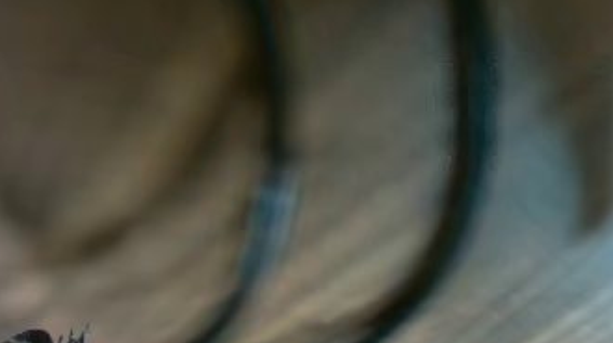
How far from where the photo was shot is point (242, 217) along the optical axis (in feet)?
0.374

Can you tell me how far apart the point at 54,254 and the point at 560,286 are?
0.332ft

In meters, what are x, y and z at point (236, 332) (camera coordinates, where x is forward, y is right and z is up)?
(0.138, -0.015, -0.036)

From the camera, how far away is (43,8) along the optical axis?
0.090 metres

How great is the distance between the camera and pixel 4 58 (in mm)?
97

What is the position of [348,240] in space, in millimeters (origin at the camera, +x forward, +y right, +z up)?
(115, 8, -13)

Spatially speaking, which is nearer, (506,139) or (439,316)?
(506,139)

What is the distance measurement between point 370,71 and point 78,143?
0.052m

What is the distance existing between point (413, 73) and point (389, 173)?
0.066ft

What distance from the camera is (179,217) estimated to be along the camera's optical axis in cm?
11.6

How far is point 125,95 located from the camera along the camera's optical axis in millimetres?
99

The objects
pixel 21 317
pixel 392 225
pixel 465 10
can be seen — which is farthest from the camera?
pixel 21 317

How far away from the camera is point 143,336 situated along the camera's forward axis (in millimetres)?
142

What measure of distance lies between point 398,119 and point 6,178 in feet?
0.232

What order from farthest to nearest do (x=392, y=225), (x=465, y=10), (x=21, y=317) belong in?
(x=21, y=317) > (x=392, y=225) > (x=465, y=10)

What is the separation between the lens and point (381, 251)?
0.381 feet

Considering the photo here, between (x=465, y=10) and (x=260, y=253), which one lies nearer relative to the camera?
(x=465, y=10)

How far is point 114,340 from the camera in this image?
0.474 ft

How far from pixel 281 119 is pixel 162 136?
2.0cm

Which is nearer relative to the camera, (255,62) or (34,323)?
(255,62)

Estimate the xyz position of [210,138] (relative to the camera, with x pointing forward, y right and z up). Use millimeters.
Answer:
(102, -15, 6)

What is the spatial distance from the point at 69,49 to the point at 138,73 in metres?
0.010

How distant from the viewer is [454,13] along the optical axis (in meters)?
0.083
